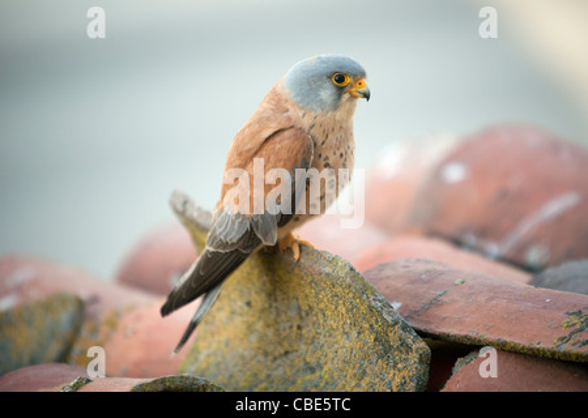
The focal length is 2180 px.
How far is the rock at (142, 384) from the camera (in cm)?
139.4
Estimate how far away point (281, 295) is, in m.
1.485
